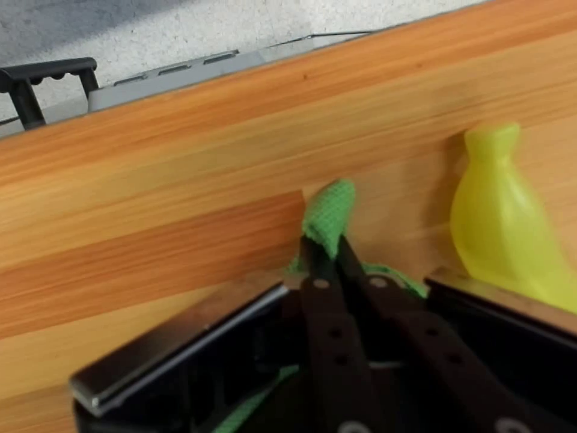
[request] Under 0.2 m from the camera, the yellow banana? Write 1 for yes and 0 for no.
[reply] 1
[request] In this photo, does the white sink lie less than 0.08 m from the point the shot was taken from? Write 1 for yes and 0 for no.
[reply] Not in this picture.
